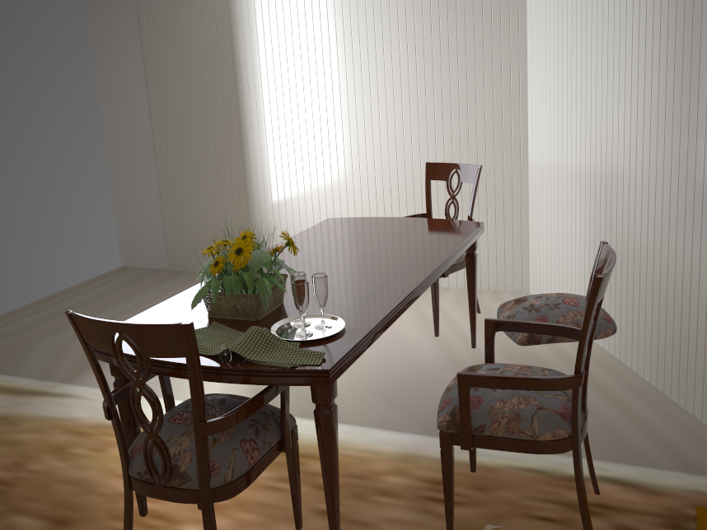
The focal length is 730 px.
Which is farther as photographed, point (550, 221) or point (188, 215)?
point (188, 215)

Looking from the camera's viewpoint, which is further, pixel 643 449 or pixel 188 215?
pixel 188 215

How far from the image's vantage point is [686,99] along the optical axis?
2.71 meters

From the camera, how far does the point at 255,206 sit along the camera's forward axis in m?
5.15

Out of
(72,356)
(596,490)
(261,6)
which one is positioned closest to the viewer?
(596,490)

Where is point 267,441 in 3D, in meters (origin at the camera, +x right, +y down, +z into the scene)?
(-0.22, 0.44, 1.87)

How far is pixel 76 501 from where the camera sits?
265 cm

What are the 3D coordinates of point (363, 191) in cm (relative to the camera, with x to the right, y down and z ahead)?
(7, -49, 479)

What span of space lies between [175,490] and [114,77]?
14.1ft

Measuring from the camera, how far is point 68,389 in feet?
11.8

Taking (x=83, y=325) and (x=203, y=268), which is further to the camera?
(x=203, y=268)

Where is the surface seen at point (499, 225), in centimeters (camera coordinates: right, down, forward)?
(91, -25, 448)

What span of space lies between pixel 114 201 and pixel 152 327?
4382 mm

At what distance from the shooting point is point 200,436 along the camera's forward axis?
167cm

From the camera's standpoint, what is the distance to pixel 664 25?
2786 millimetres

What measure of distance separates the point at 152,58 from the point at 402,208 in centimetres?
212

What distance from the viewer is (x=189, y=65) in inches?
199

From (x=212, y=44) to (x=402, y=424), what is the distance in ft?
10.2

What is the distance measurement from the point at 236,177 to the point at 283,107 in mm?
642

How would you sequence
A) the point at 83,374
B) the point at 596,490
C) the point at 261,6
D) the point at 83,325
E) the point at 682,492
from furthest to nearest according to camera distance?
the point at 261,6 > the point at 83,374 > the point at 682,492 > the point at 596,490 > the point at 83,325

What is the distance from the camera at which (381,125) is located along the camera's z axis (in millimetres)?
4614

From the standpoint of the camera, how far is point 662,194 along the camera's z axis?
2.95 meters

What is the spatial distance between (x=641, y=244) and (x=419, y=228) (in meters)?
0.99
